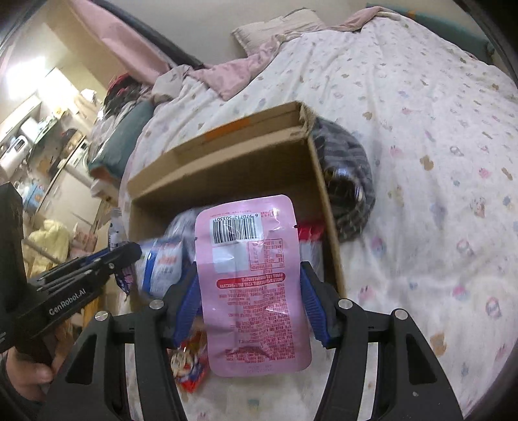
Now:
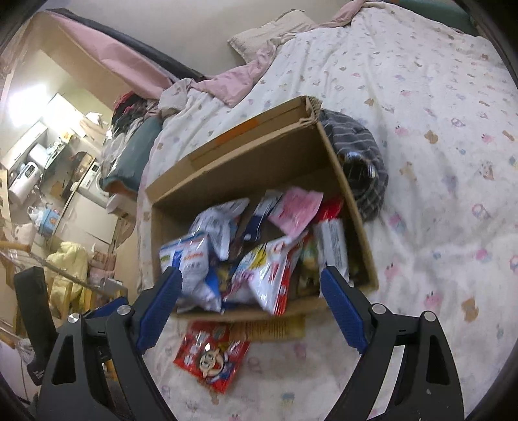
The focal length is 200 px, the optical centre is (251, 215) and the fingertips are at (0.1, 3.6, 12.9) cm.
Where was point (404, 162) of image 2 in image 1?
[394, 184]
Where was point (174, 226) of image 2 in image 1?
[153, 223]
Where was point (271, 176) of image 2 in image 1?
[255, 182]
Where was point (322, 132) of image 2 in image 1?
[312, 148]
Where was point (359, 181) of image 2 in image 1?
[345, 199]
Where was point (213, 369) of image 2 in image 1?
[183, 368]
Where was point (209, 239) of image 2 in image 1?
[184, 244]
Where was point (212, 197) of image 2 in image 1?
[193, 198]
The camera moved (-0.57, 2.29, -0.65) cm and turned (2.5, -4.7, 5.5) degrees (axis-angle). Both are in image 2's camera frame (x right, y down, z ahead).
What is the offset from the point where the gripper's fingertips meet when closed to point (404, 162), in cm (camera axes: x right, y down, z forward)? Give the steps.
Same point in image 1: (394, 184)
Lens distortion: too large to triangulate
Depth by eye ≈ 21.5 cm
Right of the camera ≈ 21.9 cm
Down from the camera ≈ -7.7 cm
Offset = (right, down, depth) - fingertips = (21.9, -7.7, 21.5) - (0.1, 3.6, 12.9) = (21.8, -11.3, 8.6) cm
Would closing now pinch that exact spot? no
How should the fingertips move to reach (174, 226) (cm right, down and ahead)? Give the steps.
Same point in image 1: (153, 223)
Lens distortion: small
Corrected for the turn = (153, 223) rotated by (-2.5, 4.7, -5.5) degrees = (174, 240)
Disparity in y = 240 - 226 = 14 px
Pixels from centre = 240 - 215 = 25 px
Depth = (focal length × move down - pixels from centre × move ahead) / disparity = (200 × 2.29 - 25 × (-0.65)) / 14 = (458 - (-16.25)) / 14 = 474.25 / 14 = 33.9 cm
Right of the camera ≈ -13.7 cm
Down from the camera ≈ 2.0 cm
Offset = (right, down, depth) - fingertips = (-13.7, 2.0, 33.9) - (0.1, 3.6, 12.9) = (-13.8, -1.6, 21.0) cm
Would closing now pinch that exact spot? no
